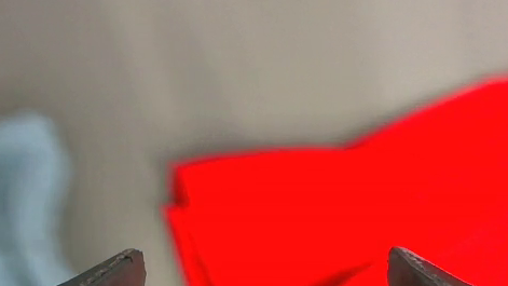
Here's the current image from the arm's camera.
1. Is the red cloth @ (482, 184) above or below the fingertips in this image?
above
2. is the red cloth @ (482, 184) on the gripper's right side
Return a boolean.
true
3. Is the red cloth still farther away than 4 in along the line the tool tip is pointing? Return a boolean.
true
